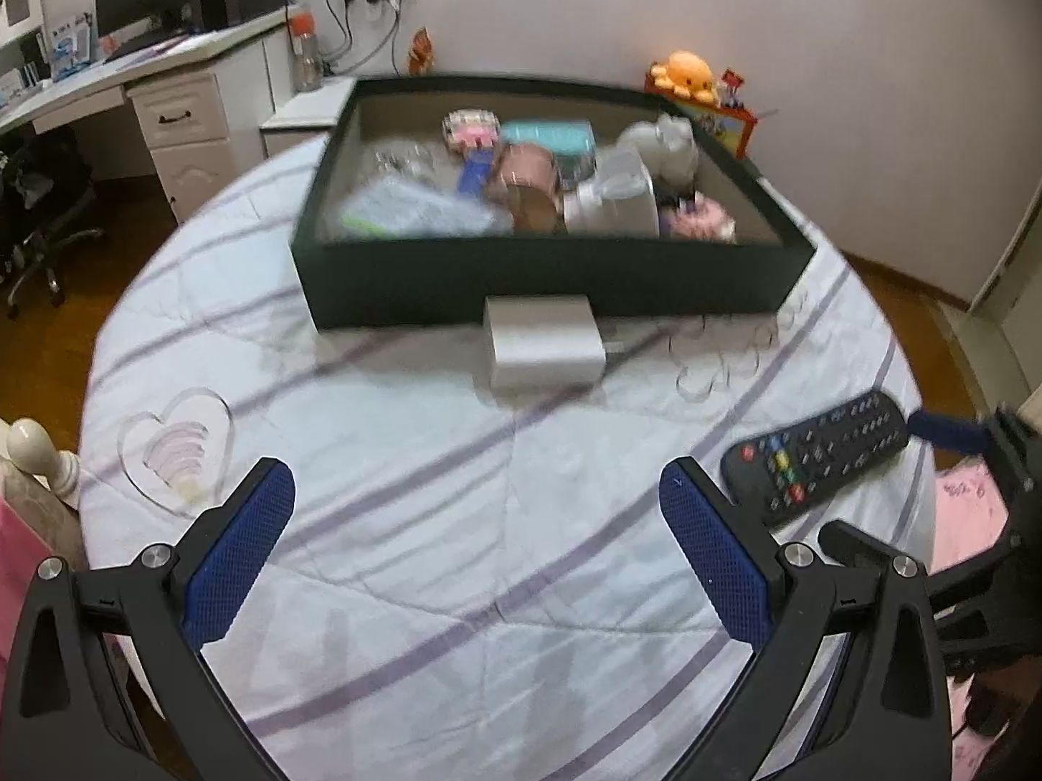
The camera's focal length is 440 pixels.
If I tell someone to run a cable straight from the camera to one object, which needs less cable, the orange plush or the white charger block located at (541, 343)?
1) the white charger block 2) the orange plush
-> 1)
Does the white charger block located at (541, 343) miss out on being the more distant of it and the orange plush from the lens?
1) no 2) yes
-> 2)
